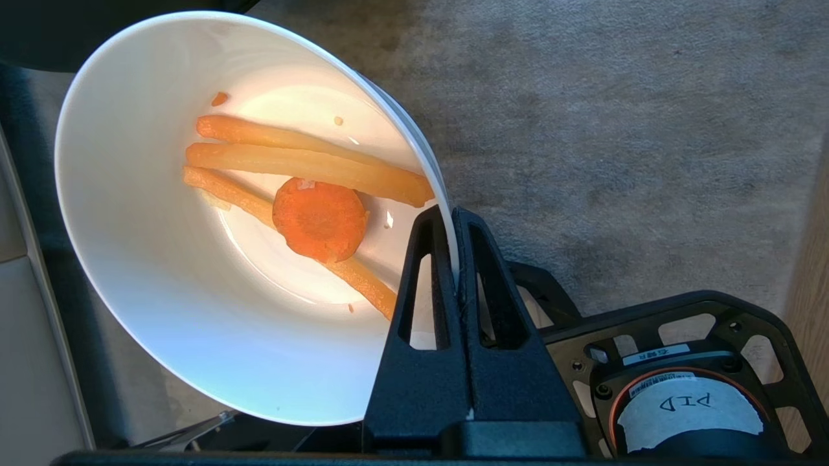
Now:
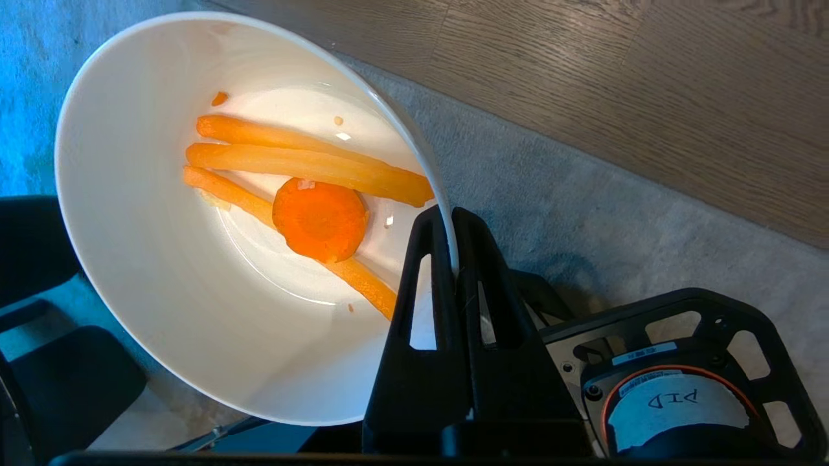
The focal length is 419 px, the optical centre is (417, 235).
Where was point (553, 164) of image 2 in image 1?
[634, 143]
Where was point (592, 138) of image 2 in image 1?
[683, 121]
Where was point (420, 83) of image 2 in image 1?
[507, 33]
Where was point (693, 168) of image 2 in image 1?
[784, 169]
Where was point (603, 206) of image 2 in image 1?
[677, 196]
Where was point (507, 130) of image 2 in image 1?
[592, 99]
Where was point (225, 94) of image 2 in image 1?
moved
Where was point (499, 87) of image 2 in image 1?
[594, 50]
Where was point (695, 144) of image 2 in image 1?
[794, 144]
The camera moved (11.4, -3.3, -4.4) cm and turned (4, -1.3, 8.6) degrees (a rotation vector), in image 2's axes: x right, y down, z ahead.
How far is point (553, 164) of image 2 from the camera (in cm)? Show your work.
In image 1: (634, 143)
Lens distortion: small
Corrected for the turn = (634, 143) rotated by (-4, 1.3, -8.6) degrees = (629, 140)
Shift in x = 629 - 553 = 76 px
Pixels from centre = 629 - 417 = 212 px
Depth = (focal length * move right - pixels from centre * move ahead) / shift = (419 * 11.4 - 212 * (-4.4)) / 76 = (4776.6 - (-932.8)) / 76 = 5709.4 / 76 = 75.1 cm
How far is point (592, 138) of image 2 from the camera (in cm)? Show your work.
In image 1: (683, 121)
Lens distortion: small
Corrected for the turn = (683, 121) rotated by (-4, 1.3, -8.6) degrees = (673, 112)
Shift in x = 673 - 592 = 81 px
Pixels from centre = 673 - 417 = 256 px
Depth = (focal length * move right - pixels from centre * move ahead) / shift = (419 * 11.4 - 256 * (-4.4)) / 81 = (4776.6 - (-1126.4)) / 81 = 5903 / 81 = 72.9 cm
